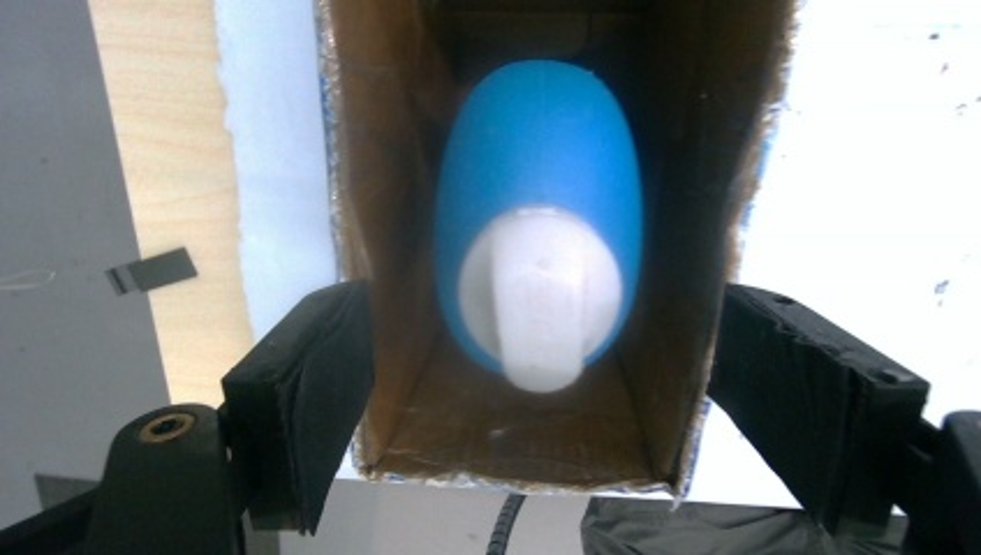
Q1. Is the bottle seen at column 540, row 218 more than 0.86 inches wide, edge to edge? True or false?
A1. True

Q2. Determine the physical width of the white cap seen at column 540, row 290. Report lengths in inches. Digits only.
A2. 1.3

Q3. How far off is the cardboard box seen at column 686, row 56 from the white cap seen at column 540, row 290? Report lengths in inches. Digits only.
A3. 4.5

